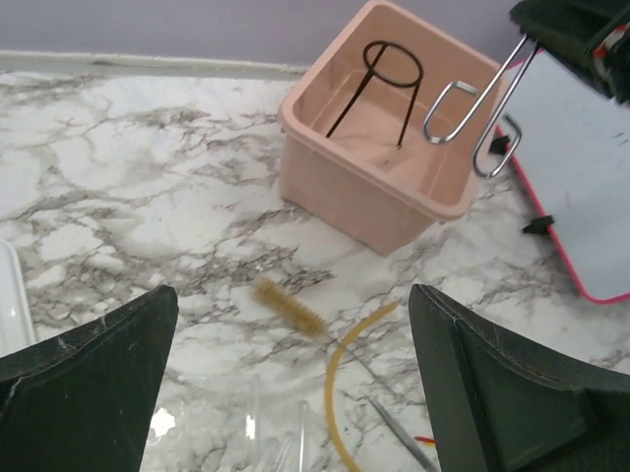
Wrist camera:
Comparing how far the point at (581,322) and the point at (171,399) are from the camera, the farther is the point at (581,322).
In the depth comparison of the point at (313,426) and the point at (284,193), the closer one is the point at (313,426).
The photo places the point at (253,439) at a depth of 16 in.
